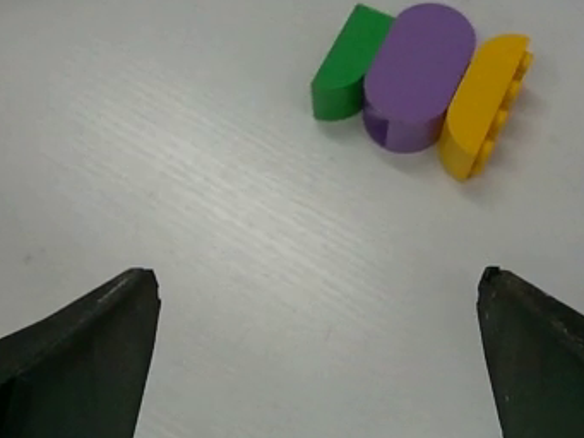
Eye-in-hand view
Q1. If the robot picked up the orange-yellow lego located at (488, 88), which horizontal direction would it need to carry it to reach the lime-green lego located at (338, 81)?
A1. Left

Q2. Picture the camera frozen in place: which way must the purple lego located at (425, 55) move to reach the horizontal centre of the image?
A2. Left

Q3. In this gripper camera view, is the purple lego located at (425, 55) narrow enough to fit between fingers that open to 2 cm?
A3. No

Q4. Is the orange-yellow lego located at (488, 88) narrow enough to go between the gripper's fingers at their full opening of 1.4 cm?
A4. No

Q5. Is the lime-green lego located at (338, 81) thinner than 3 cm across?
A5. Yes

